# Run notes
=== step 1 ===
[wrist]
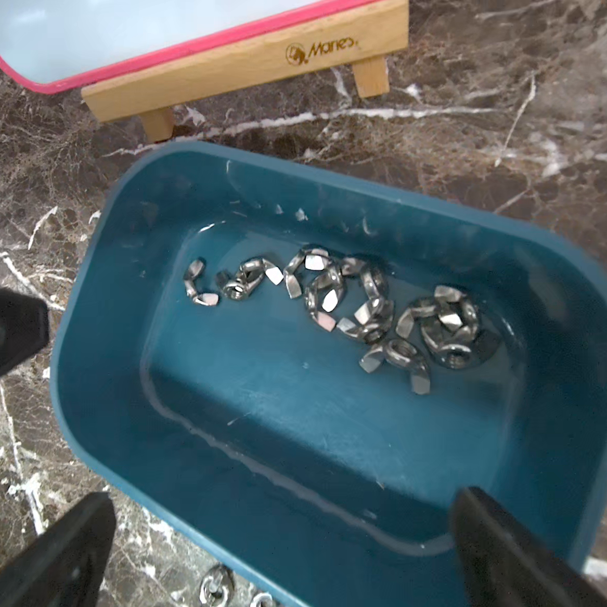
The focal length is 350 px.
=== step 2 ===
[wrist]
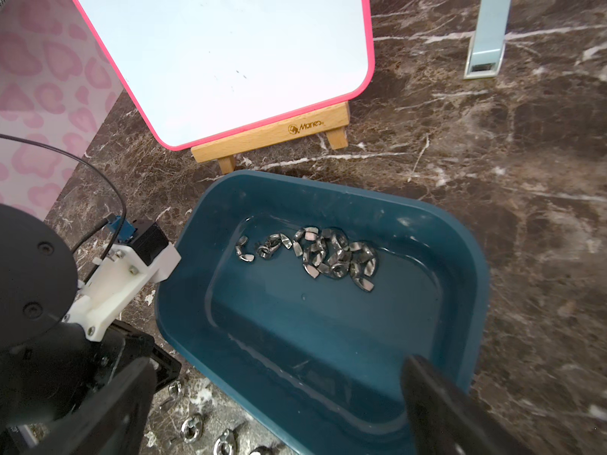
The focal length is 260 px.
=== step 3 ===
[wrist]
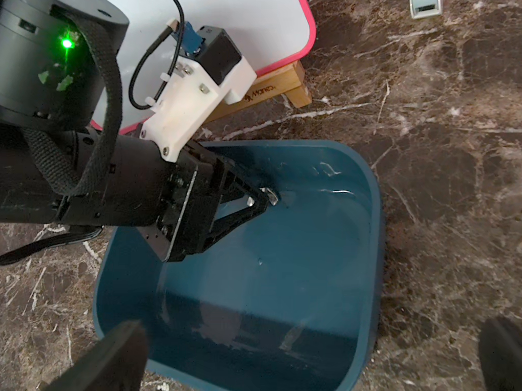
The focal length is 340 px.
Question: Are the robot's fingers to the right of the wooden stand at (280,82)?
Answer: yes

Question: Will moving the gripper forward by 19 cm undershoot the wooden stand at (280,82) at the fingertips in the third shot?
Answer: yes

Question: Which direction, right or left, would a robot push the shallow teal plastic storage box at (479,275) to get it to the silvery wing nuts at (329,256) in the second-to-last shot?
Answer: left

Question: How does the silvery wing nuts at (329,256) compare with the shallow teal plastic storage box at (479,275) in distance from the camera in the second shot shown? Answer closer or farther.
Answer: farther

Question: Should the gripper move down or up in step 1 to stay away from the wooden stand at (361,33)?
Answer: down

